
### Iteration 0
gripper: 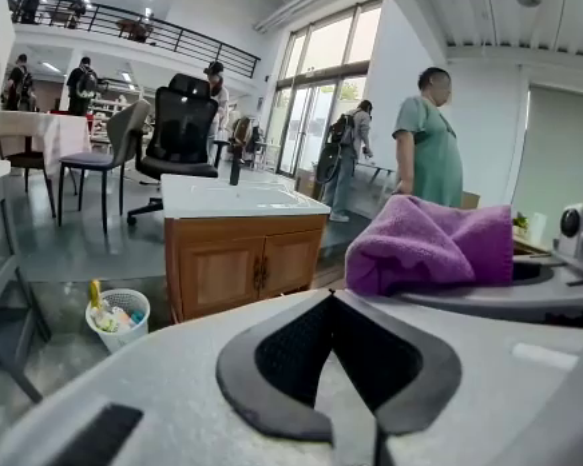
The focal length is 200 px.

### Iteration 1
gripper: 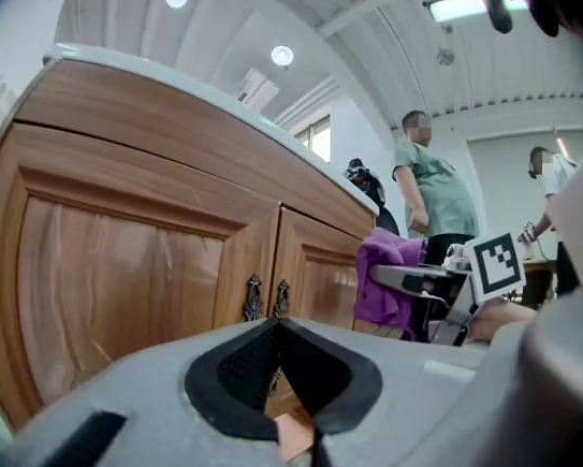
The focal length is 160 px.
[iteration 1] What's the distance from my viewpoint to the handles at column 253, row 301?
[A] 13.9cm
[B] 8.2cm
A
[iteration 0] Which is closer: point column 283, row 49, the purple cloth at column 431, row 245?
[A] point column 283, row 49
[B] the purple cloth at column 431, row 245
B
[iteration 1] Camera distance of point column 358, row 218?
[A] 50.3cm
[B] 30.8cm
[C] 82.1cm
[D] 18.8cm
B
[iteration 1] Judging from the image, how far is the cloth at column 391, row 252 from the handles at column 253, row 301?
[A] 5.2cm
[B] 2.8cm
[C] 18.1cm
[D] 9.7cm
C
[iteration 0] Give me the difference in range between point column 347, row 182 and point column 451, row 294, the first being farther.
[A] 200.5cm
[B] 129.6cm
A
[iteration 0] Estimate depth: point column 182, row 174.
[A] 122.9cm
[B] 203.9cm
A
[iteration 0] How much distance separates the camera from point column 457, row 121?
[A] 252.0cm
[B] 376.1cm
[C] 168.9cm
C
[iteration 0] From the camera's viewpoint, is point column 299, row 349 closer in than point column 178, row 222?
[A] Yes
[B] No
A
